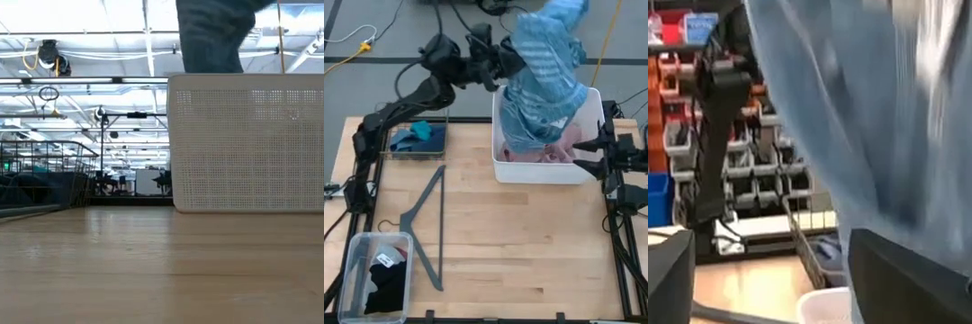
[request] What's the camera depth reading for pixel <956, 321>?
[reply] About 0.068 meters from the camera.
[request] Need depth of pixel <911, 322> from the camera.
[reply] It's 0.080 meters away.
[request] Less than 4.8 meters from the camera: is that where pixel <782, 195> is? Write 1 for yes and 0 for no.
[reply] 1
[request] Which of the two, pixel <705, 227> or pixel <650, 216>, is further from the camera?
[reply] My answer is pixel <650, 216>.
